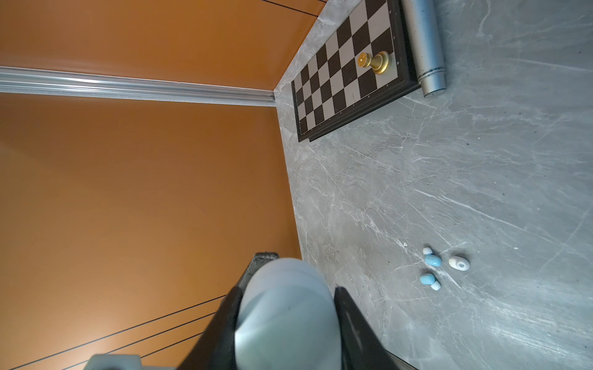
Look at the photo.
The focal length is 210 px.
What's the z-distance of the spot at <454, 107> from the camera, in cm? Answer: 27.1 cm
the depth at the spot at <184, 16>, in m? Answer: 0.472 m
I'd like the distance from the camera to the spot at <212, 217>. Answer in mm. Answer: 662 mm
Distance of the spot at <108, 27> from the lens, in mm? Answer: 463 mm
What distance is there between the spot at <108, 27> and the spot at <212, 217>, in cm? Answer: 50.0 cm
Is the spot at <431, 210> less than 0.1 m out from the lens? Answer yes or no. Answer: no
